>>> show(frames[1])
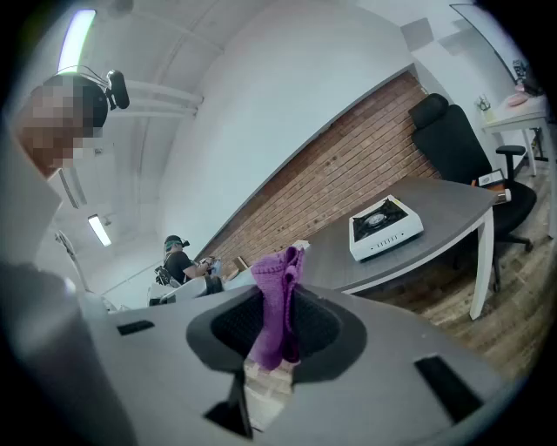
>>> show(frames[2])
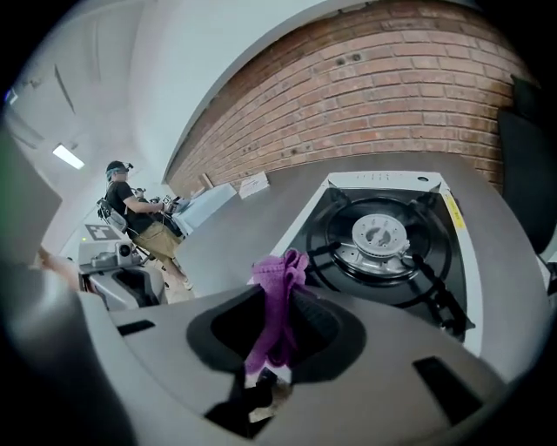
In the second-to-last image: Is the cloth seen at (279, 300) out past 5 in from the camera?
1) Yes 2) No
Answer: 2
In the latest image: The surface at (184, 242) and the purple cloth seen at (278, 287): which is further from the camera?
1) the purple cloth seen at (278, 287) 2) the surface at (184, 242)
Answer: 2
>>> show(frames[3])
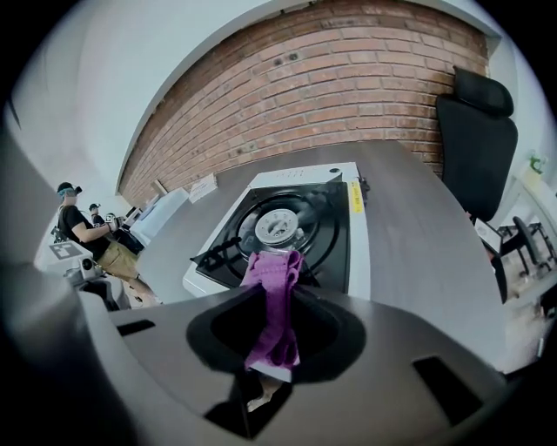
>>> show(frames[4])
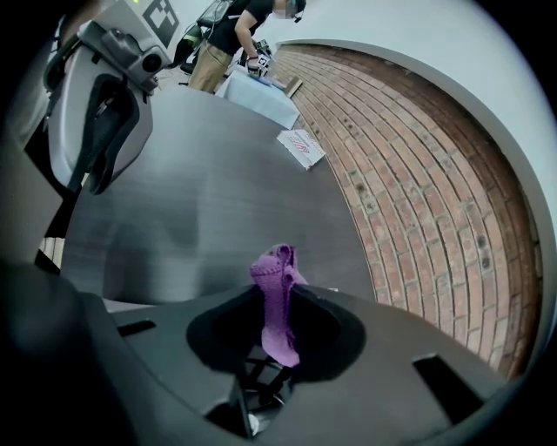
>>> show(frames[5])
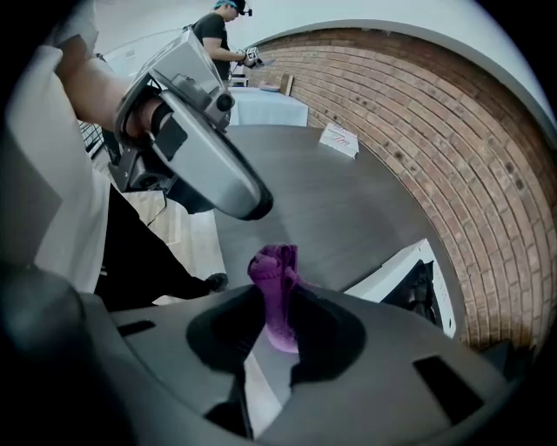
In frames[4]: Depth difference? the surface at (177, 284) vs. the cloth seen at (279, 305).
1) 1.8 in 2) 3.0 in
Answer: 1
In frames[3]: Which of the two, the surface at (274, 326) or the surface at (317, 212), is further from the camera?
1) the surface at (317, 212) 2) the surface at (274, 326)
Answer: 1
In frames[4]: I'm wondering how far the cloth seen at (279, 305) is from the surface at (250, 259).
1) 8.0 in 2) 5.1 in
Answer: 2
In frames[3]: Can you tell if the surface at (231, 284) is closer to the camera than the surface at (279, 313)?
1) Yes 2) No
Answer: 2
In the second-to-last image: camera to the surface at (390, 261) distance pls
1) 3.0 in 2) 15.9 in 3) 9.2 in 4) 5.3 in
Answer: 2
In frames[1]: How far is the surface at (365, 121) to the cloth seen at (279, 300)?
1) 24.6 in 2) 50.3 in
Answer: 2
